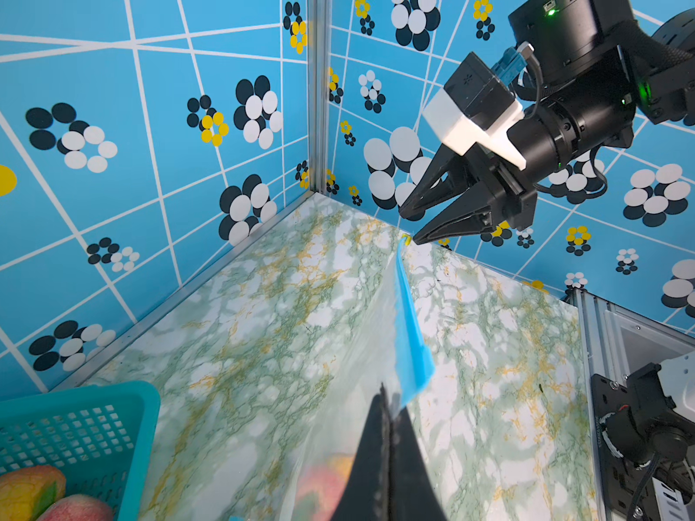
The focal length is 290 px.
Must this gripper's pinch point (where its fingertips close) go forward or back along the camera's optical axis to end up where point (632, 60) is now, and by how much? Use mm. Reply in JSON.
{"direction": "forward", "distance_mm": 81}

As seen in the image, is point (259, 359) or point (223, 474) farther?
point (259, 359)

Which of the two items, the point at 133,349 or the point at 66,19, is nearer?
the point at 66,19

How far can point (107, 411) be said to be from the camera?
0.36 metres

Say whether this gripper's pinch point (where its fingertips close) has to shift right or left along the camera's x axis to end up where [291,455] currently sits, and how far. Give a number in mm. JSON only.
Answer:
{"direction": "left", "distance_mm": 82}

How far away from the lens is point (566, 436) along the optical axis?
43.8 centimetres

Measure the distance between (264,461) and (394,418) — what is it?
0.40 metres

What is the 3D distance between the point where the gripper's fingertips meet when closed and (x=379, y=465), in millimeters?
30

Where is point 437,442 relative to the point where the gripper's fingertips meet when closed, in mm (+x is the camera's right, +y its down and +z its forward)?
(122, 203, 331)

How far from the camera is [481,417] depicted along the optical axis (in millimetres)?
452

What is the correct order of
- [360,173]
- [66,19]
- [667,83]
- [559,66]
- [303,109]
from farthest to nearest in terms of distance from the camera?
[360,173]
[303,109]
[66,19]
[559,66]
[667,83]

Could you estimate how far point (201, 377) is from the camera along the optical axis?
0.47 meters

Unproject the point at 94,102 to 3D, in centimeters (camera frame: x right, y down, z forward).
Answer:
(-29.4, -17.5, 37.3)

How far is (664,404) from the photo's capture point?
0.33 meters

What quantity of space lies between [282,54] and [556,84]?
0.53 meters

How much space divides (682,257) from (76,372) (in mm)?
1062

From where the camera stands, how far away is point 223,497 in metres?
0.38

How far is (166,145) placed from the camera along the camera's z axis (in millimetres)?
465

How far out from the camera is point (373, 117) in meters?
0.67

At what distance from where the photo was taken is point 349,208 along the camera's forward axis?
0.78 m

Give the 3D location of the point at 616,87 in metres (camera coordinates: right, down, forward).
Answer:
(0.208, -0.126, 0.195)

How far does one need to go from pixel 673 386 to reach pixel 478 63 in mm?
441

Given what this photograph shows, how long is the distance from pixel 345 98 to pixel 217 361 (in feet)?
1.89

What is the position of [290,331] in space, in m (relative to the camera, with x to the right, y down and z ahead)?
(-0.095, 0.114, 0.530)

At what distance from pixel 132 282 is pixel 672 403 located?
0.77 metres

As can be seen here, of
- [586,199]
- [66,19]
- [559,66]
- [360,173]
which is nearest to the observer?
[559,66]

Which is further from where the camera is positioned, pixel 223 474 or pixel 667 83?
pixel 223 474
